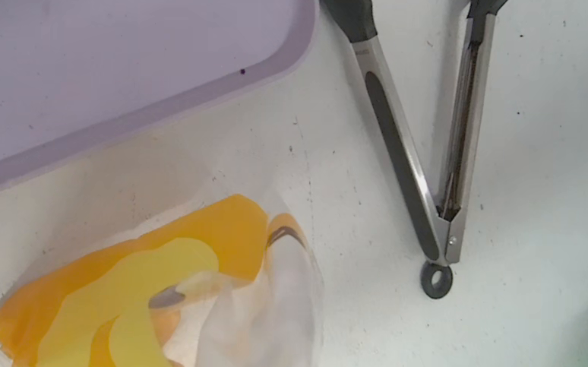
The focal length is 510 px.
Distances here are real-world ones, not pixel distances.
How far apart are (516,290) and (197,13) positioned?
1.003 ft

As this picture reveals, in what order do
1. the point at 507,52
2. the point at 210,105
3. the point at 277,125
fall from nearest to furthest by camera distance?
the point at 210,105
the point at 277,125
the point at 507,52

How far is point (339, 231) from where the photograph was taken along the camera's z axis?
0.328 meters

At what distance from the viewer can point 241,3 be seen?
276 millimetres

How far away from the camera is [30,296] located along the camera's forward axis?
0.213 metres

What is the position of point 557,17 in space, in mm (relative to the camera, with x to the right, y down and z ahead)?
(187, -117, 432)

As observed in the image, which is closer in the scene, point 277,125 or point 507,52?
point 277,125

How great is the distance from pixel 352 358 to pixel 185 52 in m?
0.206

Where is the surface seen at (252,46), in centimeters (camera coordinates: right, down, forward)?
(-2.4, -7.0, 28.2)

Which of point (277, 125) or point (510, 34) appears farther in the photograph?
point (510, 34)

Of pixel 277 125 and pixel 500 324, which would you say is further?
pixel 500 324

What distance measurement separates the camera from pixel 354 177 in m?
0.331

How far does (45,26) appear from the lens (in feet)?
0.716

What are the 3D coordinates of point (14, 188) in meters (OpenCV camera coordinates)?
(-0.130, 0.003, 0.216)

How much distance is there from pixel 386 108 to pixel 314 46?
5.6cm

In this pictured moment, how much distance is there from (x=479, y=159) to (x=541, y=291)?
0.117m

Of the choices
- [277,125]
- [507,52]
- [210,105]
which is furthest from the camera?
[507,52]

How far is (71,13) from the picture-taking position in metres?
0.225

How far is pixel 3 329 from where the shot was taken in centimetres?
21.2

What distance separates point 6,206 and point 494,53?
13.21 inches

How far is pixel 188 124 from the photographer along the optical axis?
26.5 centimetres

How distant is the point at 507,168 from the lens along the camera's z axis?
411mm

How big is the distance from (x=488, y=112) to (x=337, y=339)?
0.184 m
